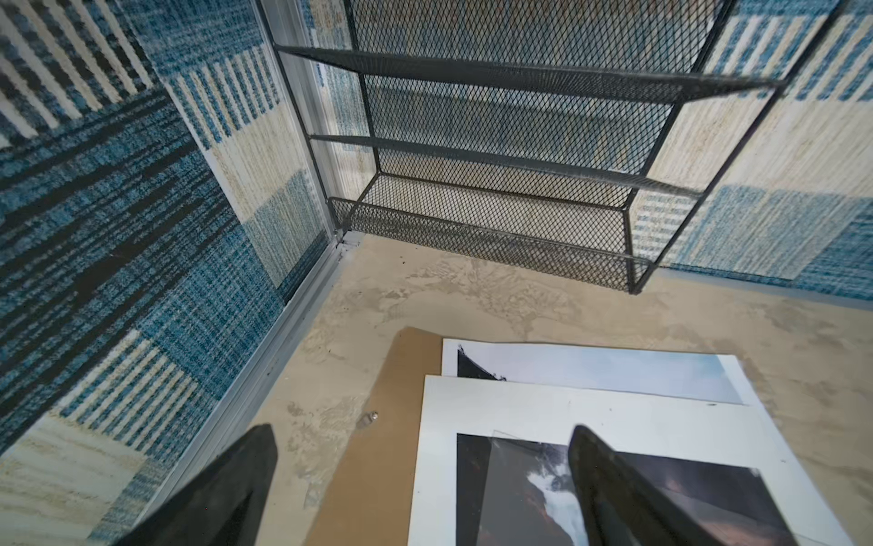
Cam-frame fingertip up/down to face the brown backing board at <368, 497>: down
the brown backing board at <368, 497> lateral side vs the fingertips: left
